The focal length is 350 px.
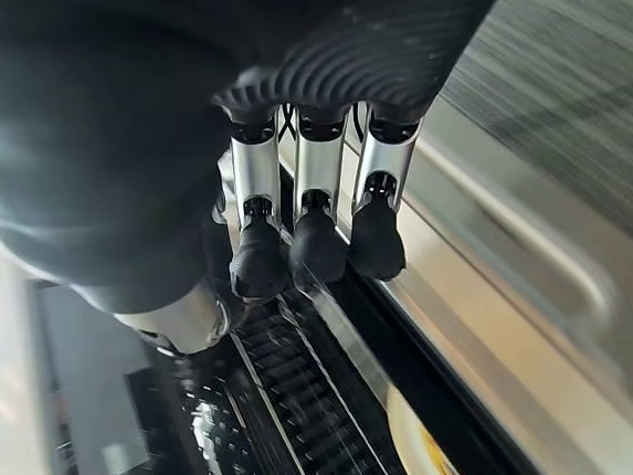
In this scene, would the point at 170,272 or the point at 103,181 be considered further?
the point at 170,272

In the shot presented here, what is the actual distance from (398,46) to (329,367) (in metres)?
0.458

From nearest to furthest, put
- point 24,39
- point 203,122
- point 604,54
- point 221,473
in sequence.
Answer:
1. point 24,39
2. point 203,122
3. point 221,473
4. point 604,54

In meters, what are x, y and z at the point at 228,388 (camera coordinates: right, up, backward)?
(-0.107, -0.183, -0.405)

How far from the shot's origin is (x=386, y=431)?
0.445 meters

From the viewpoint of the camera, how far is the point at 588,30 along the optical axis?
0.544 meters

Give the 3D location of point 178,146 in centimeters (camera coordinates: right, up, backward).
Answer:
(-2.4, 1.6, -5.9)

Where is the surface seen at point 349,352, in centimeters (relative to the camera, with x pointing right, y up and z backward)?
(4.6, -16.6, -49.8)

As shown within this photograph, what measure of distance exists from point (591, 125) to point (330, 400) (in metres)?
0.552

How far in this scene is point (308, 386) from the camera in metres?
0.446

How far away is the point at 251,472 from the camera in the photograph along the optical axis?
14.14 inches

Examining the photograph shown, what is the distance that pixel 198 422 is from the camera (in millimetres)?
368

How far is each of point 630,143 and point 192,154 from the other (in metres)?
0.667

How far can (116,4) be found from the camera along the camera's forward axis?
0.043 meters

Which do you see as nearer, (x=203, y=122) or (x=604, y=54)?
(x=203, y=122)

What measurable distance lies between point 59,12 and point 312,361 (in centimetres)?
47.3

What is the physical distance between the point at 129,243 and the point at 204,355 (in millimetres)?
399

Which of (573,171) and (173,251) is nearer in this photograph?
(173,251)

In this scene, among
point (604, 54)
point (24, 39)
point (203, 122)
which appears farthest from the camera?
point (604, 54)

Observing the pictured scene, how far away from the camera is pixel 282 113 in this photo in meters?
0.151

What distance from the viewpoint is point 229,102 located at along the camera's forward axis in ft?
0.239

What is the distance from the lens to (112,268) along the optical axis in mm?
64

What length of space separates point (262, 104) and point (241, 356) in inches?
16.03
